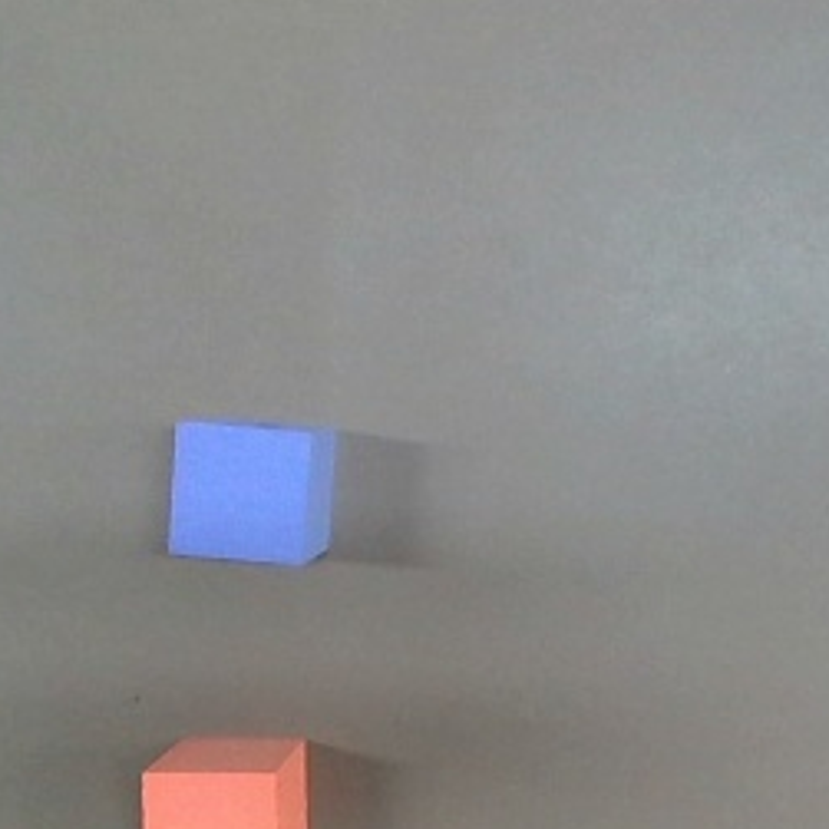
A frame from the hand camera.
Considering only the image's vertical axis, to reach the orange block at pixel (219, 794), which way does the blue block at pixel (249, 480) need to move?
A: down
B: up
Answer: A
Is the blue block at pixel (249, 480) wider than 2.9cm across?
A: No
B: Yes
Answer: B
